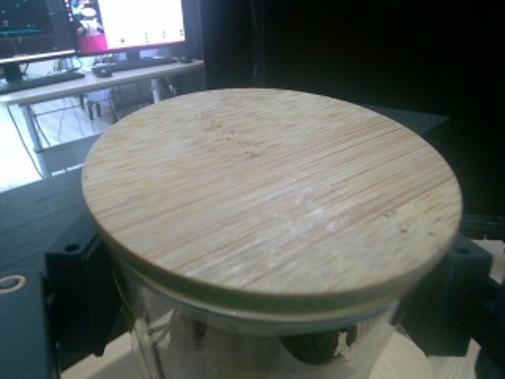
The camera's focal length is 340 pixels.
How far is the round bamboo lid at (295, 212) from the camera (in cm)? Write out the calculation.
Actual size ≈ 6.8 cm
Endpoints: (90, 212), (461, 212)
Size in pixels = 461 - 90 = 371 px
Distance from the camera = focal length · actual size / size in pixels = 340 · 6.8 / 371 = 6.2 cm
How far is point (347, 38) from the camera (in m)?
1.152
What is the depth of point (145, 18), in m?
1.817
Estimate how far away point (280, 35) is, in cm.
146.4
